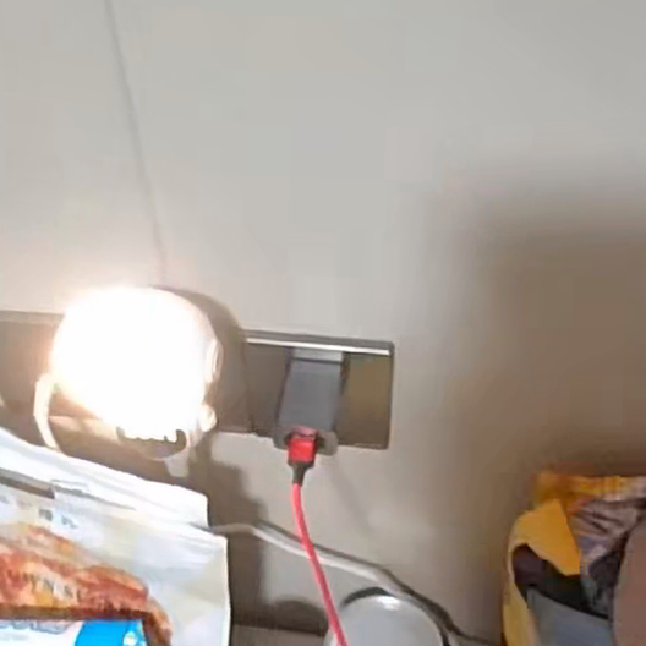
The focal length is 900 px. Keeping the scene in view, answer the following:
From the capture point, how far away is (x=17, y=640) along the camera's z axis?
1.840ft

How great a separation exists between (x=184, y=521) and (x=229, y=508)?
11.5cm

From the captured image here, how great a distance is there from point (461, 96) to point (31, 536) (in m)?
0.388

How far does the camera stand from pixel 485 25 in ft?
1.743

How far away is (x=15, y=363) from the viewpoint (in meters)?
0.547

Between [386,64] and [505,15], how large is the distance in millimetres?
70

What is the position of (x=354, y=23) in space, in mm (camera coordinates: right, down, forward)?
(16, -172, 546)

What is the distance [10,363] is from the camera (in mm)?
548

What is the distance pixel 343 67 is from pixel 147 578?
1.112ft

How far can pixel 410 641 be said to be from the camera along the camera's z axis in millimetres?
622

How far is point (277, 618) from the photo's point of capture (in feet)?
2.397

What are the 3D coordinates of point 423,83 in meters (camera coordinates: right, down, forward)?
(0.057, -0.136, 0.541)

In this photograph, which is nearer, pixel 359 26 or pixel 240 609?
pixel 359 26

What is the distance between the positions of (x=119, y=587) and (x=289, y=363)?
21.1 centimetres

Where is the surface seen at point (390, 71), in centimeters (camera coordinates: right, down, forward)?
(3.8, -14.4, 54.4)

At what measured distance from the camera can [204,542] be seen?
1.699ft

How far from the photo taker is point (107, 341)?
453 mm

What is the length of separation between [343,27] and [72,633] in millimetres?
408

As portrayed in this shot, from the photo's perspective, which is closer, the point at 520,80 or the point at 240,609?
the point at 520,80

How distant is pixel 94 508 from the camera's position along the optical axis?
0.540m
